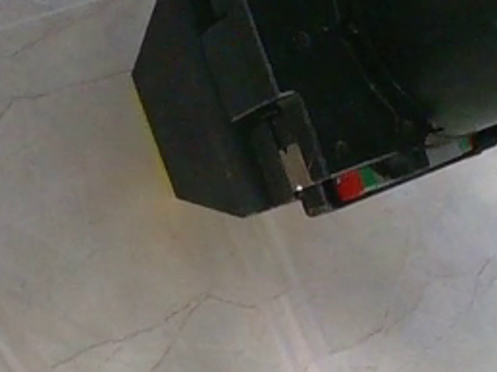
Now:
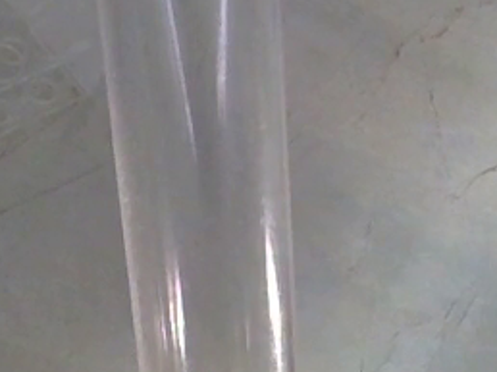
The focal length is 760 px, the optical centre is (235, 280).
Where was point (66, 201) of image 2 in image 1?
[104, 95]
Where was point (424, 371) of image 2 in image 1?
[450, 325]
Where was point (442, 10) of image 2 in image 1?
out of view
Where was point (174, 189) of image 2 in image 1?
hidden
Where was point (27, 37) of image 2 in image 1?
out of view
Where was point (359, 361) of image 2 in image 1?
[385, 305]
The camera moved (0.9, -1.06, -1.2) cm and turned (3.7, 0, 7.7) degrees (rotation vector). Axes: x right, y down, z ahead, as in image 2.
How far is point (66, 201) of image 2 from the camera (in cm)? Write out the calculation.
Match in image 1: (104, 95)
Lens distortion: small
Without the rotation = (104, 95) rotated by (-3.7, 0, -7.7) degrees = (86, 165)
Parallax in y = 165 - 201 = -36 px
Pixels from centre = 165 - 280 = -115 px
Depth = (focal length × move down - pixels from centre × move ahead) / parallax = (760 × (-1.06) - (-115) × (-1.2)) / (-36) = (-805.6 - 138) / (-36) = -943.6 / (-36) = 26.2 cm
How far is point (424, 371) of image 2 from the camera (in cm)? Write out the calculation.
Match in image 1: (450, 325)
Lens distortion: small
Without the rotation = (450, 325) rotated by (-3.7, 0, -7.7) degrees = (458, 345)
Parallax in x = 458 - 424 = 34 px
Pixels from centre = 458 - 235 = 223 px
Depth = (focal length × move right - pixels from centre × move ahead) / parallax = (760 × 0.9 - 223 × (-1.2)) / 34 = (684 - (-267.6)) / 34 = 951.6 / 34 = 28.0 cm
